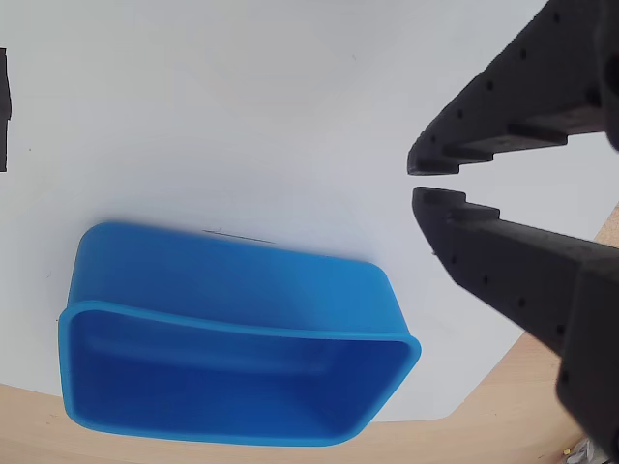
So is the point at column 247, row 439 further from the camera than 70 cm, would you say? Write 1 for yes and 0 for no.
0
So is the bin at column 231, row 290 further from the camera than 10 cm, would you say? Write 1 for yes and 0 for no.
1
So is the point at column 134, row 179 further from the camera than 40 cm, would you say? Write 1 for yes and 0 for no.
0
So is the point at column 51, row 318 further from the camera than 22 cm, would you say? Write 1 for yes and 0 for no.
1
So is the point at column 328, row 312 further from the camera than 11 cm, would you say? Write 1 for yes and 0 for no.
1
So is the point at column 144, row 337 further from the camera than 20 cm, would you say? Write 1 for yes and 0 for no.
1
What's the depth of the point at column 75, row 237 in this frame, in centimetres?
Along the camera's viewing axis, the point at column 75, row 237 is 28.2 cm out.
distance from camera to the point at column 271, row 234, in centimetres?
The estimated depth of the point at column 271, row 234 from the camera is 29.4 cm.
